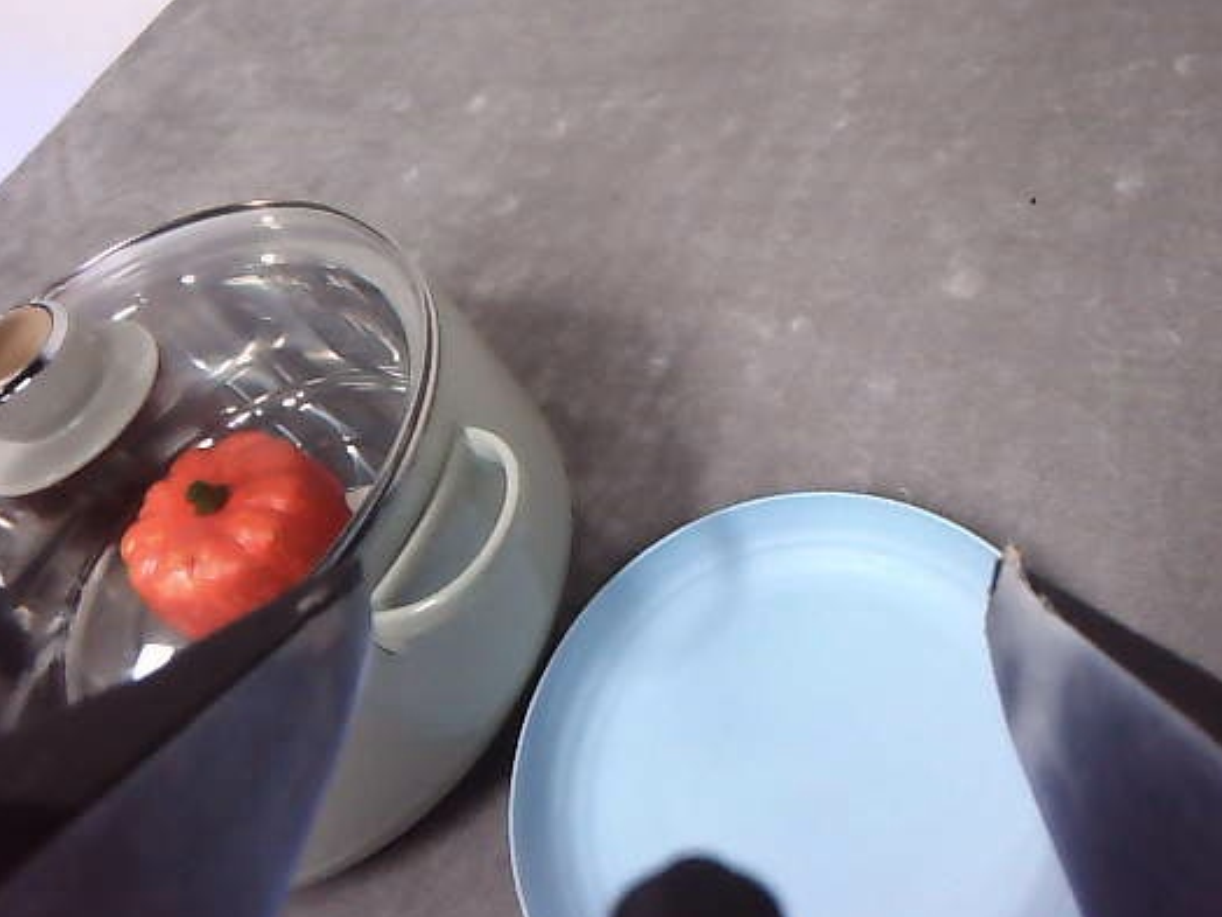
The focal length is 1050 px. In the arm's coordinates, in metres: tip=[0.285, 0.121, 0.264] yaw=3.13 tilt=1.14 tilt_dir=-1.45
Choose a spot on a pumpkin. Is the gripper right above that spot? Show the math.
Pumpkin: at (246, 514)
Going straight down, the gripper lands: below the image
Error right in the image ~ -0.200 m
Error up in the image ~ 0.152 m
Image right, in the arm's axes = (cos(yaw), sin(yaw)) = (cos(3.13), sin(3.13)) = (-1.000, 0.012)
Image up, in the arm's axes = (-sin(yaw), cos(yaw)) = (-0.012, -1.000)
Move = error right * image right + error up * image up = -0.200 * (-1.000, 0.012) + 0.152 * (-0.012, -1.000) = (0.198, -0.154) m
Goal = tip + move = (0.285, 0.121) + (0.198, -0.154) = (0.483, -0.033) m
Length of the move = sqrt(0.198**2 + (-0.154)**2) = 0.251 m
Lined up (within 0.02 m)? 0.251 >= 0.02, so no
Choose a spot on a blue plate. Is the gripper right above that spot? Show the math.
Blue plate: at (768, 703)
Going straight down, the gripper lands: below the image
Error right in the image ~ -0.033 m
Error up in the image ~ 0.106 m
Image right, in the arm's axes = (cos(yaw), sin(yaw)) = (cos(3.13), sin(3.13)) = (-1.000, 0.012)
Image up, in the arm's axes = (-sin(yaw), cos(yaw)) = (-0.012, -1.000)
Move = error right * image right + error up * image up = -0.033 * (-1.000, 0.012) + 0.106 * (-0.012, -1.000) = (0.032, -0.106) m
Goal = tip + move = (0.285, 0.121) + (0.032, -0.106) = (0.317, 0.015) m
Length of the move = sqrt(0.032**2 + (-0.106)**2) = 0.111 m
Lined up (within 0.02 m)? 0.111 >= 0.02, so no
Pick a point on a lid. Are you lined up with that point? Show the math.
Lid: at (276, 318)
Going straight down, the gripper lands: below the image
Error right in the image ~ -0.220 m
Error up in the image ~ 0.258 m
Image right, in the arm's axes = (cos(yaw), sin(yaw)) = (cos(3.13), sin(3.13)) = (-1.000, 0.012)
Image up, in the arm's axes = (-sin(yaw), cos(yaw)) = (-0.012, -1.000)
Move = error right * image right + error up * image up = -0.220 * (-1.000, 0.012) + 0.258 * (-0.012, -1.000) = (0.217, -0.261) m
Goal = tip + move = (0.285, 0.121) + (0.217, -0.261) = (0.502, -0.140) m
Length of the move = sqrt(0.217**2 + (-0.261)**2) = 0.339 m
Lined up (within 0.02 m)? 0.339 >= 0.02, so no
